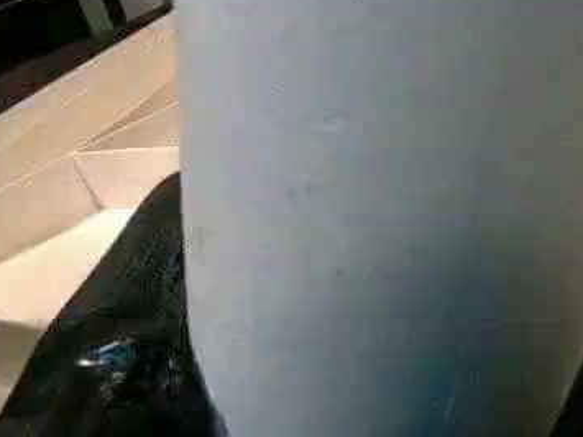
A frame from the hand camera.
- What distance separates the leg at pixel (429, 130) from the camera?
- 4.8 centimeters or so.
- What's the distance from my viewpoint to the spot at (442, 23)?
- Roughly 4.3 centimeters from the viewpoint.
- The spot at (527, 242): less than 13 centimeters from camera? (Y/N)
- Y.
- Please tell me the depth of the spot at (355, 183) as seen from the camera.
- It's about 5.1 centimeters away.
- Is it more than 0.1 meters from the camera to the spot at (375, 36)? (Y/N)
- N.
